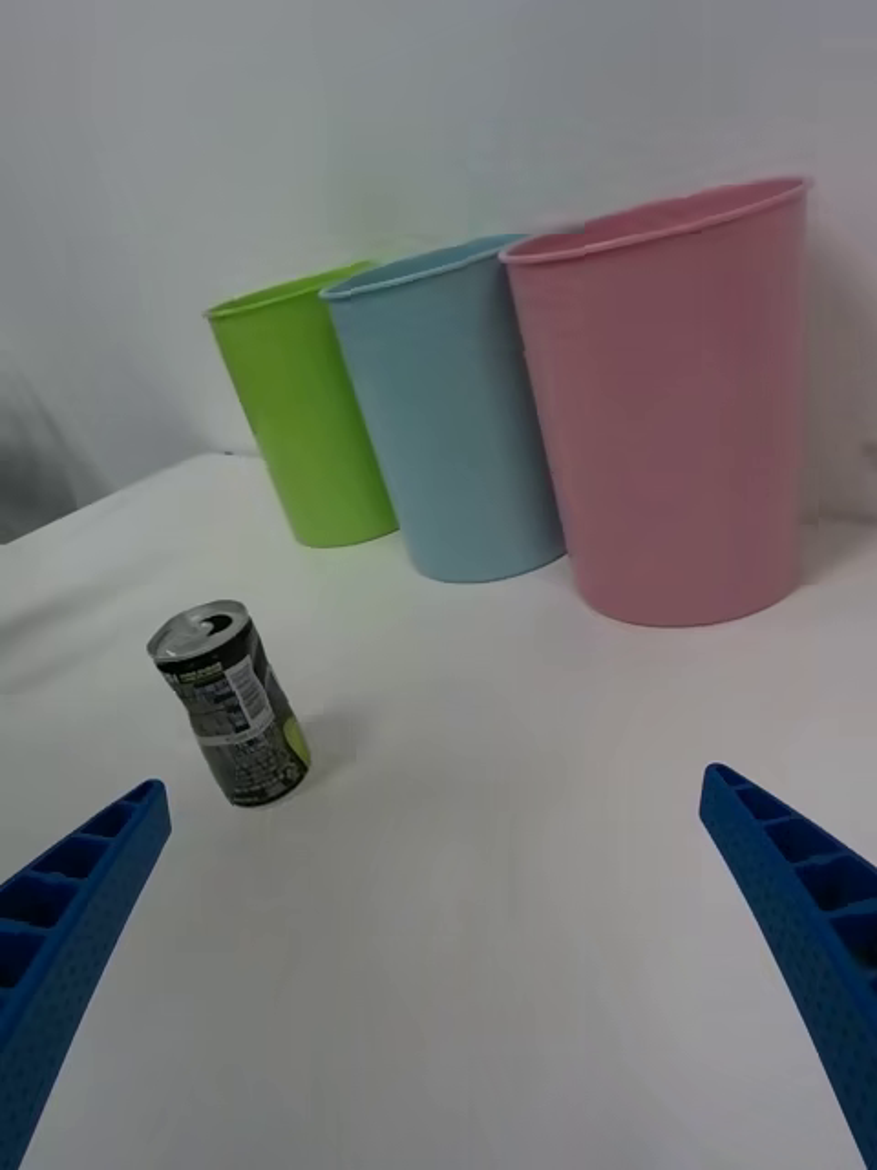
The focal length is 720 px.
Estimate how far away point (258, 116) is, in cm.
68.4
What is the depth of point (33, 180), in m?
1.061
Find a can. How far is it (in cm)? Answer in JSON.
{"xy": [229, 702], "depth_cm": 35.6}
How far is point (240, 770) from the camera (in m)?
0.376
